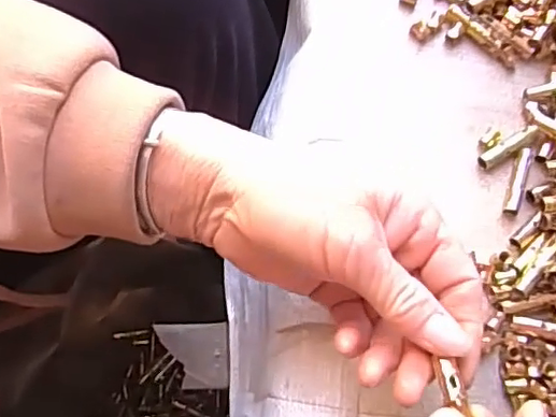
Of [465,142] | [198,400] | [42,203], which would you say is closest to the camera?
[42,203]

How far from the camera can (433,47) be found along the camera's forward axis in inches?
14.72

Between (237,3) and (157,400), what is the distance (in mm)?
415

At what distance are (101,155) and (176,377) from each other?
1.368 ft

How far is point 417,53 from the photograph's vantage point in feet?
1.227

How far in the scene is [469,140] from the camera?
14.04 inches

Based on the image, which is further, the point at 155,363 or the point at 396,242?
the point at 155,363

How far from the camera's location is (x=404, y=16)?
377 millimetres

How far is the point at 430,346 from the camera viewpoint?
0.795 ft

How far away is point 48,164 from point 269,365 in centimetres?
15.1

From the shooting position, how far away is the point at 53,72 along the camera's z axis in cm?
26.7

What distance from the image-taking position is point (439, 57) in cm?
37.4

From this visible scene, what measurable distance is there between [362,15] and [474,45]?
7.0 centimetres

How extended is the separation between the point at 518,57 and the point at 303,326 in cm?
20.6

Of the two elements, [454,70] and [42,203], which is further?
[454,70]

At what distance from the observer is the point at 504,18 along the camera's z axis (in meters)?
0.371

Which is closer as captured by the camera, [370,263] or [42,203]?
[370,263]

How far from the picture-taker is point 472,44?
37.3 cm

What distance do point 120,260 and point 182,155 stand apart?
0.946 ft

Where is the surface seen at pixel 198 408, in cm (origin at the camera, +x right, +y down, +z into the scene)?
(-7.8, 19.8, 61.3)

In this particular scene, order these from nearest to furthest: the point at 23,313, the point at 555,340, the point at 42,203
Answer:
1. the point at 42,203
2. the point at 555,340
3. the point at 23,313

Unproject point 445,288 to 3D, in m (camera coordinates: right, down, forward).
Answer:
(0.072, 0.034, 0.261)

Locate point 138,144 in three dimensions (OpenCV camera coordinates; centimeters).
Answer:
(-5.8, -2.6, 26.3)
